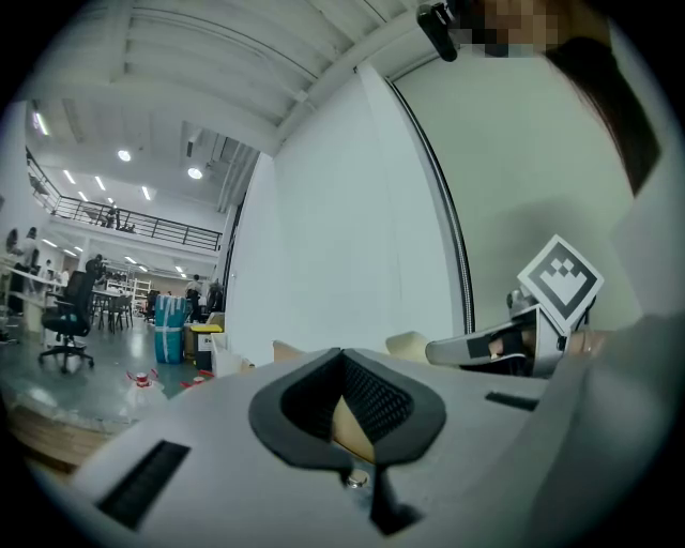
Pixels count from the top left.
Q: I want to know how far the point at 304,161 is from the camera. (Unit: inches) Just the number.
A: 33.8
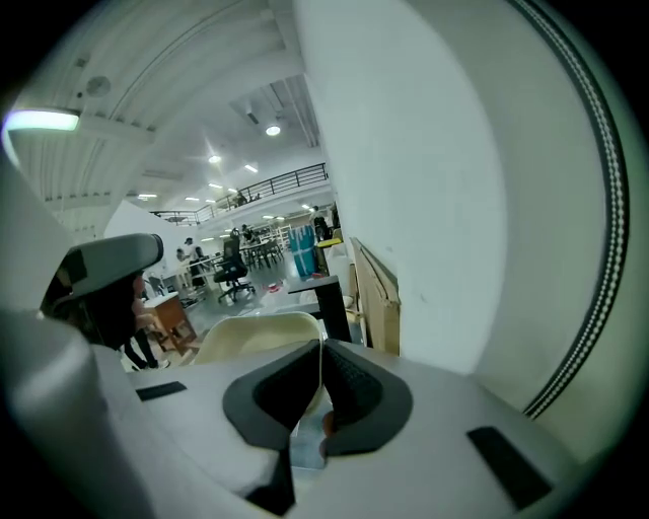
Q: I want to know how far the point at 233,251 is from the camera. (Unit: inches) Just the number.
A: 97.8
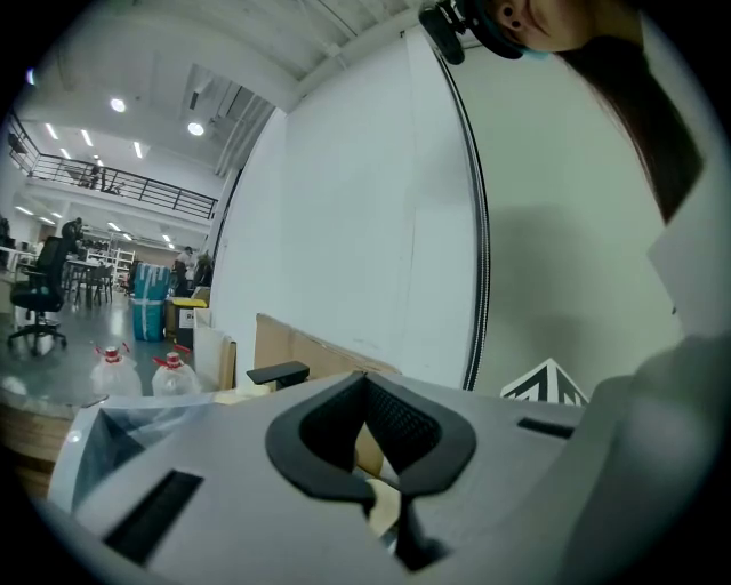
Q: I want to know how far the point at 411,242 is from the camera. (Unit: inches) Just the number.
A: 11.1
